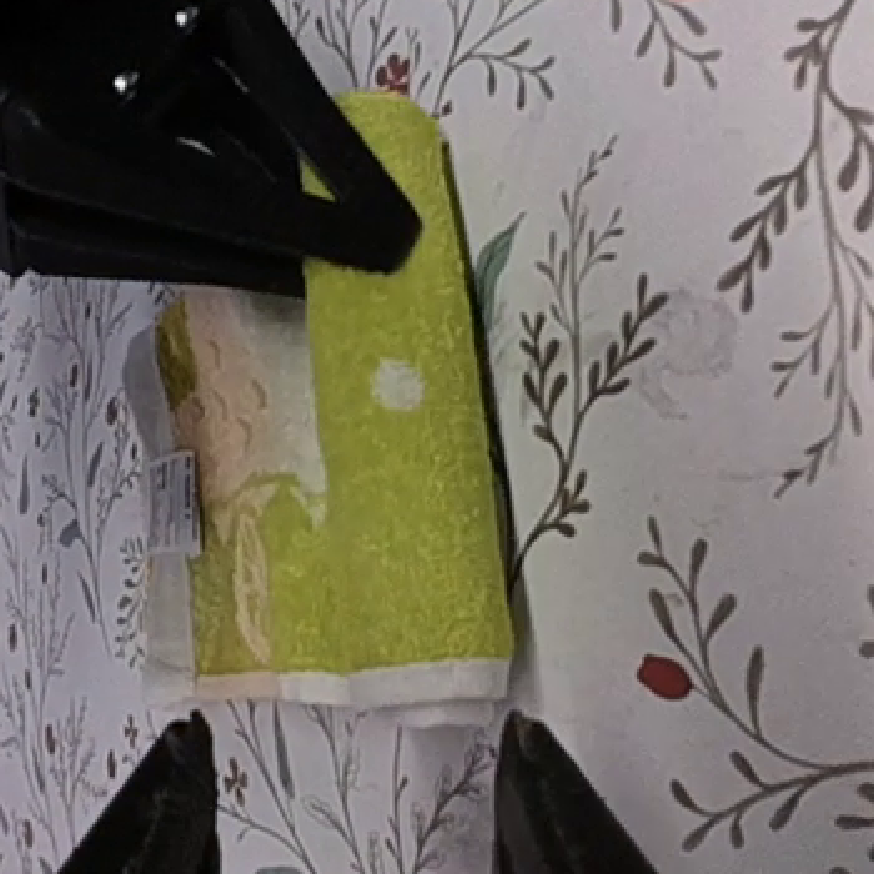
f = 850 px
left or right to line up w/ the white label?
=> left
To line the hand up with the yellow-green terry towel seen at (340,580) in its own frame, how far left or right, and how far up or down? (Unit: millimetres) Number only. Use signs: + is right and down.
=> (-3, 24)
